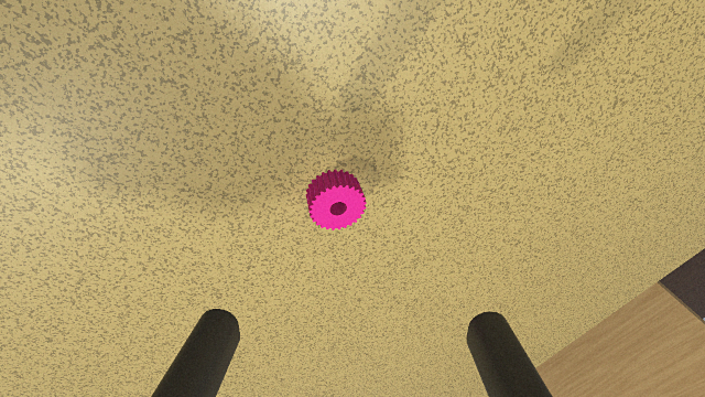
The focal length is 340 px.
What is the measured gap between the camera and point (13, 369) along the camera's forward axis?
0.24 metres

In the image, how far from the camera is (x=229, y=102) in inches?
6.35

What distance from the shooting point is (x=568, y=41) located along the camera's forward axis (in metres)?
0.18

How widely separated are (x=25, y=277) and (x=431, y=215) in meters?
0.26

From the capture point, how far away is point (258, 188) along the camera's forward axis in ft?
0.64

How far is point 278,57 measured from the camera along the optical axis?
0.15 metres

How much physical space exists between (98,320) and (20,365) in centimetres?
7.5

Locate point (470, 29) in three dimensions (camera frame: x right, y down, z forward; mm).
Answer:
(59, -84, 166)

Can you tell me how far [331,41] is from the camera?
0.15m

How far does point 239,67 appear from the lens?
0.502 feet

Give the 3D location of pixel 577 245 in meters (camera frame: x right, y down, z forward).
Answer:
(0.211, 0.044, 0.315)

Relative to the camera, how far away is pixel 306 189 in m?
0.20

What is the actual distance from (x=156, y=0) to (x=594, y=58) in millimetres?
224

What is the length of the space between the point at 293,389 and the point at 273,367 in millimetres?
60

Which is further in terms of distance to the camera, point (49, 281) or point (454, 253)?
point (454, 253)

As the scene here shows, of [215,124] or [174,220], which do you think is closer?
[215,124]

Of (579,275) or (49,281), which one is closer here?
(49,281)
